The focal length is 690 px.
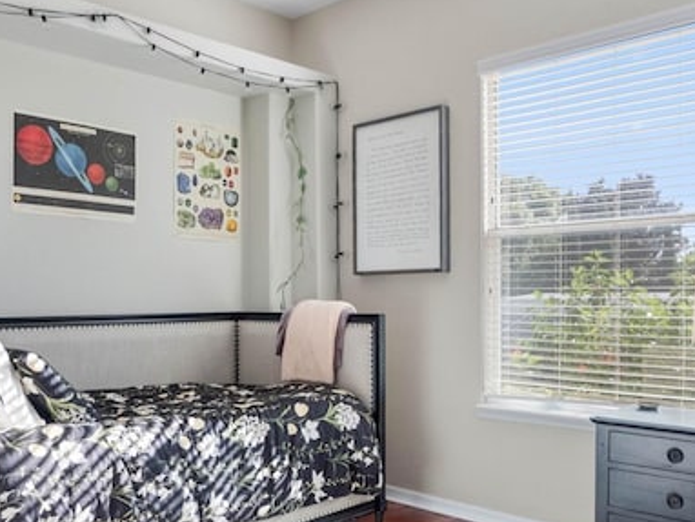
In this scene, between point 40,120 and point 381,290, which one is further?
point 381,290

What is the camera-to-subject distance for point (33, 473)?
6.15ft

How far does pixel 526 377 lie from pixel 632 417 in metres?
0.74

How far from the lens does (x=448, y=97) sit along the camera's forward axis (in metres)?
3.54

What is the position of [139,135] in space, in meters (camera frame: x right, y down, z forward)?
(-1.07, -0.64, 3.47)

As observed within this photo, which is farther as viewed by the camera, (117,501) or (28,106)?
(28,106)

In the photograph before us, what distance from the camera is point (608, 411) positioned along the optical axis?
2.75m

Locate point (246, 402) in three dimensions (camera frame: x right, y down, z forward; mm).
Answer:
(-417, 585, 2767)

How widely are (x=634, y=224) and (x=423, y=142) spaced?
1.11 meters

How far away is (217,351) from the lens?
371 cm

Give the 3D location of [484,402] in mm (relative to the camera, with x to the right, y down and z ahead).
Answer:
(649, 685, 3349)

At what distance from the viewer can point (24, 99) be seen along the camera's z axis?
118 inches

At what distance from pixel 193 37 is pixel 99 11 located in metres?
0.53

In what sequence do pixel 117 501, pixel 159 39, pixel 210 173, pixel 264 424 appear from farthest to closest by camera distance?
1. pixel 210 173
2. pixel 159 39
3. pixel 264 424
4. pixel 117 501

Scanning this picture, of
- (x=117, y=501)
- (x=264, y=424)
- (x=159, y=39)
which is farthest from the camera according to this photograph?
(x=159, y=39)

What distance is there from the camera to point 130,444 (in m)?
2.14

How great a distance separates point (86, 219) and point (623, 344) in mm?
2471

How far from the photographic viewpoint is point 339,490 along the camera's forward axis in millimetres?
2886

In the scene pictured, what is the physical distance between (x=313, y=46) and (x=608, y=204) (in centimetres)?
200

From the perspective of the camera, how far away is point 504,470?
3253 millimetres

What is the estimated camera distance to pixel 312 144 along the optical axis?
13.0 feet

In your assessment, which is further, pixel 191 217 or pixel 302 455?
pixel 191 217

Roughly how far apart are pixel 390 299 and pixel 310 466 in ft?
4.04
